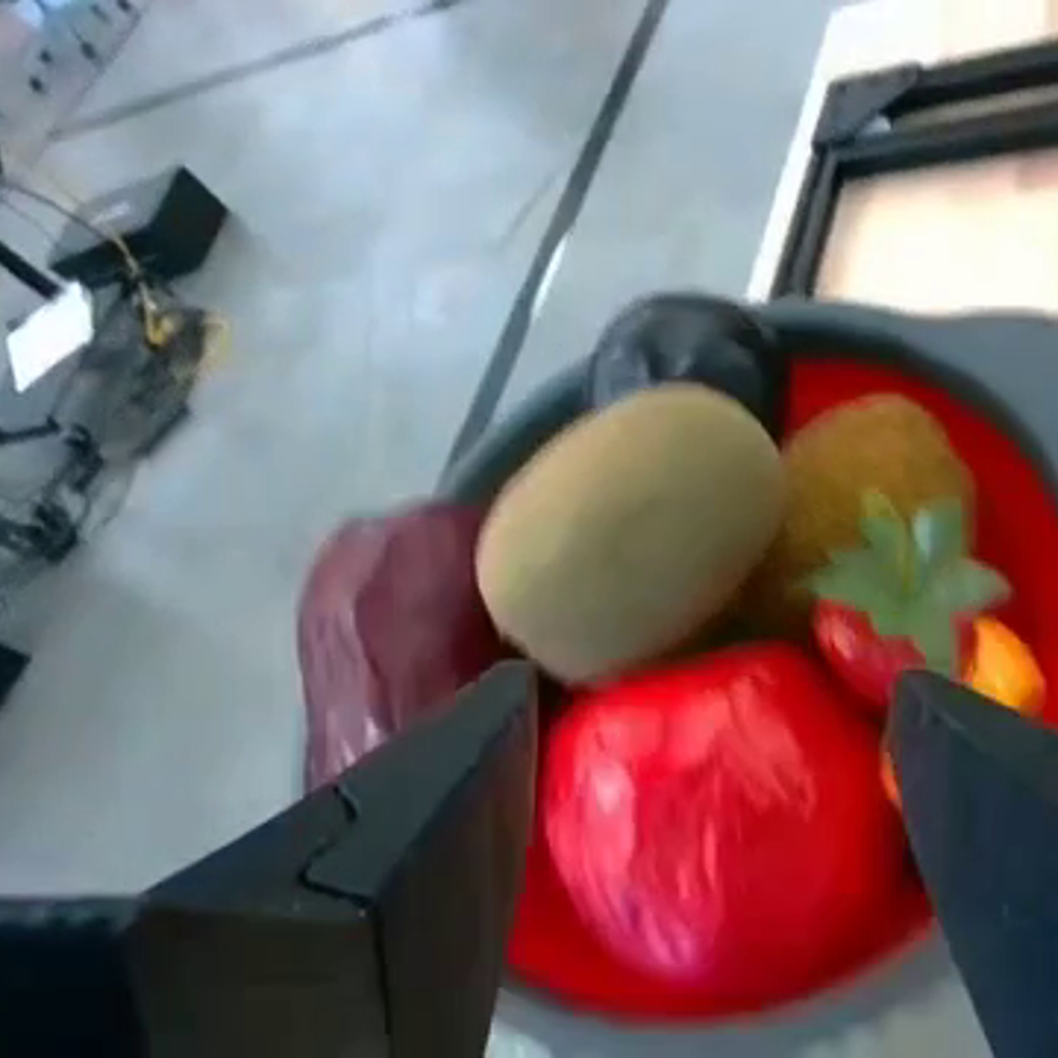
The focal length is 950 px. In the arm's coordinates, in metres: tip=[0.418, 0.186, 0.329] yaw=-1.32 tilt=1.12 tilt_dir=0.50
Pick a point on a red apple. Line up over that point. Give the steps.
Red apple: pixel (706, 824)
Where the gripper would land: (921, 939)
Error right in the picture ≈ -0.032 m
Error up in the picture ≈ 0.020 m
Picture right, in the arm's axes = (cos(yaw), sin(yaw)) = (cos(-1.32), sin(-1.32)) = (0.248, -0.969)
Picture up, in the arm's axes = (-sin(yaw), cos(yaw)) = (0.969, 0.248)
Move = error right × picture right + error up × picture up = -0.032 × (0.248, -0.969) + 0.020 × (0.969, 0.248) = (0.011, 0.036) m
New position = tip + move = (0.418, 0.186) + (0.011, 0.036) = (0.429, 0.222) m
Distance to move = √(0.011² + 0.036²) = 0.038 m
Lined up before the move (within 0.02 m)? 0.038 ≥ 0.02, so no
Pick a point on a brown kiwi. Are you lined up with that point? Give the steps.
Brown kiwi: pixel (627, 530)
Where the gripper would land: (921, 939)
Error right in the picture ≈ -0.034 m
Error up in the picture ≈ 0.073 m
Picture right, in the arm's axes = (cos(yaw), sin(yaw)) = (cos(-1.32), sin(-1.32)) = (0.248, -0.969)
Picture up, in the arm's axes = (-sin(yaw), cos(yaw)) = (0.969, 0.248)
Move = error right × picture right + error up × picture up = -0.034 × (0.248, -0.969) + 0.073 × (0.969, 0.248) = (0.062, 0.051) m
New position = tip + move = (0.418, 0.186) + (0.062, 0.051) = (0.480, 0.237) m
Distance to move = √(0.062² + 0.051²) = 0.080 m
Lined up (within 0.02 m)? 0.080 ≥ 0.02, so no
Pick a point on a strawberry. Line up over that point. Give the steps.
Strawberry: pixel (915, 601)
Where the gripper would land: (921, 939)
Error right in the picture ≈ 0.016 m
Error up in the picture ≈ 0.054 m
Picture right, in the arm's axes = (cos(yaw), sin(yaw)) = (cos(-1.32), sin(-1.32)) = (0.248, -0.969)
Picture up, in the arm's axes = (-sin(yaw), cos(yaw)) = (0.969, 0.248)
Move = error right × picture right + error up × picture up = 0.016 × (0.248, -0.969) + 0.054 × (0.969, 0.248) = (0.056, -0.002) m
New position = tip + move = (0.418, 0.186) + (0.056, -0.002) = (0.474, 0.184) m
Distance to move = √(0.056² + (-0.002)²) = 0.056 m
Lined up before the move (within 0.02 m)? 0.056 ≥ 0.02, so no
